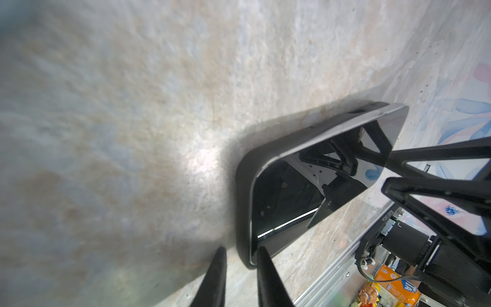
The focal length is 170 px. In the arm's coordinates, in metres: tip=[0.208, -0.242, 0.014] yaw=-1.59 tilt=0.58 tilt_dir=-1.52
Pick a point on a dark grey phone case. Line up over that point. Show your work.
Dark grey phone case: pixel (242, 186)
Going straight down, the gripper lands at: (239, 256)
Gap right in the picture: about 0.001 m
Gap up in the picture: about 0.043 m
Picture right, in the arm's axes = (cos(yaw), sin(yaw)) = (cos(-1.59), sin(-1.59)) = (-0.019, -1.000)
Picture up, in the arm's axes = (-sin(yaw), cos(yaw)) = (1.000, -0.019)
Move = gap right * picture right + gap up * picture up = 0.001 * (-0.019, -1.000) + 0.043 * (1.000, -0.019) = (0.043, -0.002) m
Target = tip + move = (0.208, -0.242) + (0.043, -0.002) = (0.251, -0.244) m
Distance to move = sqrt(0.043^2 + (-0.002)^2) = 0.043 m
Lined up before moving (within 0.02 m)? 0.043 >= 0.02, so no
